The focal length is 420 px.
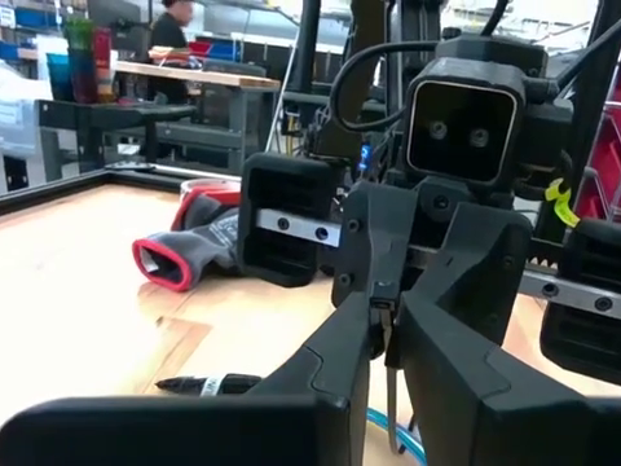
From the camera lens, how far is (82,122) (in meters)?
1.715

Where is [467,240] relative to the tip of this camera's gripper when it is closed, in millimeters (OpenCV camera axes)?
(42, -17, 51)

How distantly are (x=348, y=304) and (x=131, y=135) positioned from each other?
202.1cm

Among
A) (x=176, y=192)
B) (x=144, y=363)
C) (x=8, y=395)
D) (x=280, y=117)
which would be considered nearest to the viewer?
(x=8, y=395)

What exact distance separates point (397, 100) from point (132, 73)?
241.4cm

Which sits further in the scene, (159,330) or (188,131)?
(188,131)

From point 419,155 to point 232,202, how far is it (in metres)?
0.367

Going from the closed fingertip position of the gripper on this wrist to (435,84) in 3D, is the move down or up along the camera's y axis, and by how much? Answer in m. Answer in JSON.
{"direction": "up", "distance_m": 0.083}

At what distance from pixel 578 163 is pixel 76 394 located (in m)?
0.665

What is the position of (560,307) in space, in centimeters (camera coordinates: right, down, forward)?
(10.6, 3.2, 16.8)

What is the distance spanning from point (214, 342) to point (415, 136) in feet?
0.773

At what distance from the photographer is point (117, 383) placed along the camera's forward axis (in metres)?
0.288

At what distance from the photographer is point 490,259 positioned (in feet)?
0.515

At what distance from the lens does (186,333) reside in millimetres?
348

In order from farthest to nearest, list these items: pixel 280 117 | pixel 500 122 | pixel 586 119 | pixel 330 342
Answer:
pixel 280 117 > pixel 586 119 > pixel 500 122 > pixel 330 342

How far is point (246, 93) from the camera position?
2471mm

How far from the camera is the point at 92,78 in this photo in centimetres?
171.3

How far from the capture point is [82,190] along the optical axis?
684mm

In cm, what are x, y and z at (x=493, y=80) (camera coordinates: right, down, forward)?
(7.6, -6.3, 16.7)

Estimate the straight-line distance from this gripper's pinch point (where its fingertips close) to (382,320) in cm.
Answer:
1.0

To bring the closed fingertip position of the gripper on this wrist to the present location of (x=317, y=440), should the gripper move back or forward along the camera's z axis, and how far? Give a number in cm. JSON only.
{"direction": "back", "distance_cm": 7.3}

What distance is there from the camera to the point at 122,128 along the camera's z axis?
1.807 meters

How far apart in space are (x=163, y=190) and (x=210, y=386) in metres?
0.508

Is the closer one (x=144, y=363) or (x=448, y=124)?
(x=448, y=124)

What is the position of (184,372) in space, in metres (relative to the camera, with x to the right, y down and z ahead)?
(-0.089, 0.099, 0.304)

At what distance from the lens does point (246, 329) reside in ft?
1.184

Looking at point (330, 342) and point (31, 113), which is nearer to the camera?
point (330, 342)
